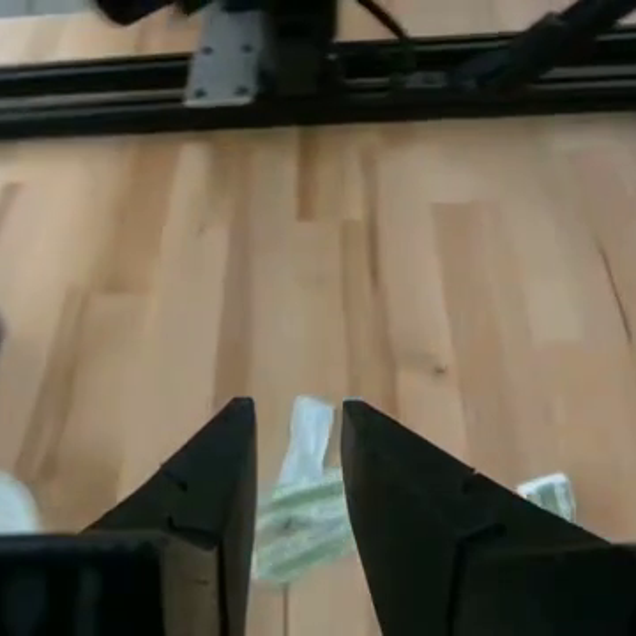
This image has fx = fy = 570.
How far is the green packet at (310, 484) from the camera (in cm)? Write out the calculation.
Physical size ≈ 8.6 cm
Edge pixels: (300, 574), (321, 401)
Apparent size = √((321 − 300)² + (574 − 401)²) = 174 px
Distance from the camera = focal length × physical size / apparent size = 570 × 8.6 / 174 = 28.2 cm
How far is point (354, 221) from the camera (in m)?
0.370
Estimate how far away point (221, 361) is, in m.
0.324
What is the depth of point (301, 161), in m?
0.405
